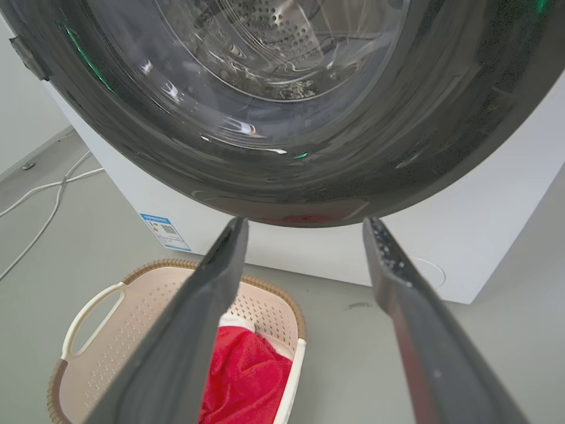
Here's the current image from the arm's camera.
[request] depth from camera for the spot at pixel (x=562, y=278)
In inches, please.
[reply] 19.0 in.
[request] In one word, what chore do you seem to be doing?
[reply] Laundry
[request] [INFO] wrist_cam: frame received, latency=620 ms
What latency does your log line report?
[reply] 620 ms
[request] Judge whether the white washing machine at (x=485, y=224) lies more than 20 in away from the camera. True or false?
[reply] False.
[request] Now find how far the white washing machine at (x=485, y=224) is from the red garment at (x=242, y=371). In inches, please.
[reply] 15.1 in.
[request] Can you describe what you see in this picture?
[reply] My gripper is open in front of a white front-loading washing machine with a dark round door rim, and a basket holding red fabric sits on the grey floor below.
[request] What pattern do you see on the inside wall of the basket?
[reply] Rows of small holes
